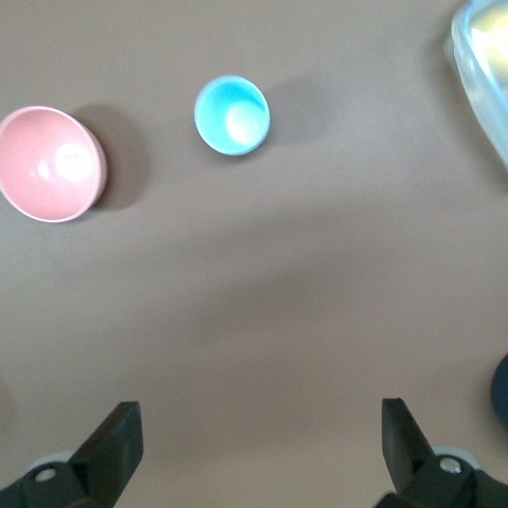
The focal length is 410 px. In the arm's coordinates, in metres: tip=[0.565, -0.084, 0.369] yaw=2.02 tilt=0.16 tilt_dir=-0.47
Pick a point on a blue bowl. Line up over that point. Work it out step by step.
Blue bowl: at (232, 122)
Where the gripper would land: (314, 241)
Offset right in the picture ≈ -0.101 m
Offset up in the picture ≈ 0.148 m
Picture right, in the arm's axes = (cos(yaw), sin(yaw)) = (cos(2.02), sin(2.02)) = (-0.434, 0.901)
Picture up, in the arm's axes = (-sin(yaw), cos(yaw)) = (-0.901, -0.434)
Move = offset right × picture right + offset up × picture up = -0.101 × (-0.434, 0.901) + 0.148 × (-0.901, -0.434) = (-0.090, -0.155) m
Target = tip + move = (0.565, -0.084) + (-0.090, -0.155) = (0.475, -0.239) m
Length of the move = √((-0.090)² + (-0.155)²) = 0.179 m
Lined up already (within 0.02 m)? 0.179 ≥ 0.02, so no
